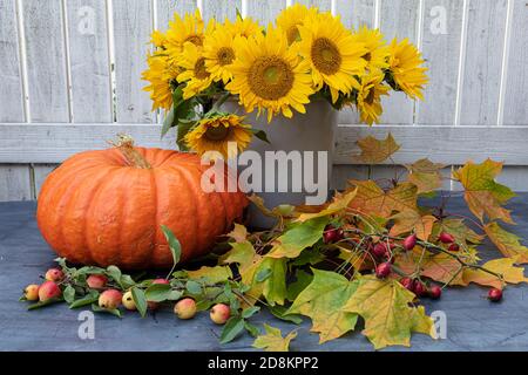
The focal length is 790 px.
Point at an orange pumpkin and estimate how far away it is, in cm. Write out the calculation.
Pixel: (133, 208)
Opposite edges: (36, 210), (245, 205)
Apparent size = √((245 - 36)² + (210 - 205)²) = 209 px
Real size ≈ 32.5 cm
Depth = focal length · real size / apparent size = 790 · 32.5 / 209 = 122.8 cm
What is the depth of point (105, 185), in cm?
122.1
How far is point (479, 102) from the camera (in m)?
1.794
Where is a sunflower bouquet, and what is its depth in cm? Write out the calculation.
Pixel: (270, 72)
Opposite edges: (146, 88), (422, 60)
Apparent size = √((422 - 146)² + (88 - 60)²) = 277 px
Real size ≈ 43.9 cm
Depth = focal length · real size / apparent size = 790 · 43.9 / 277 = 125.2 cm
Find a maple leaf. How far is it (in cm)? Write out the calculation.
Pixel: (387, 312)
Opposite edges: (356, 290), (433, 336)
Apparent size = √((433 - 356)² + (336 - 290)²) = 90 px
Real size ≈ 11.7 cm
Depth = focal length · real size / apparent size = 790 · 11.7 / 90 = 102.7 cm
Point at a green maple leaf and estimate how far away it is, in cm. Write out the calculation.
Pixel: (326, 305)
Opposite edges: (322, 271), (332, 339)
Apparent size = √((332 - 322)² + (339 - 271)²) = 69 px
Real size ≈ 9.1 cm
Depth = focal length · real size / apparent size = 790 · 9.1 / 69 = 104.2 cm
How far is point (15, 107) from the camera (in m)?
1.787
